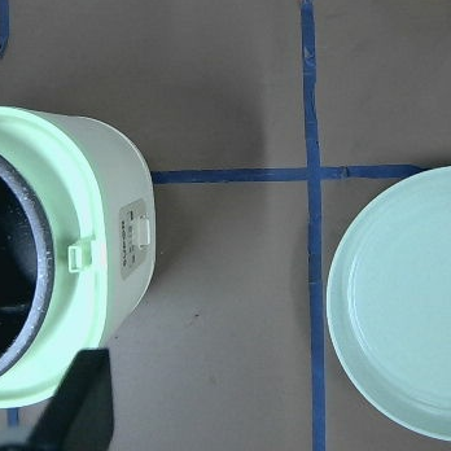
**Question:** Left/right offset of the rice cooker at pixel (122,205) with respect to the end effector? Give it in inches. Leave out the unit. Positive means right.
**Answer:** -3.4

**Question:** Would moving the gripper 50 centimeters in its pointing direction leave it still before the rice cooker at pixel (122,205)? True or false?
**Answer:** False

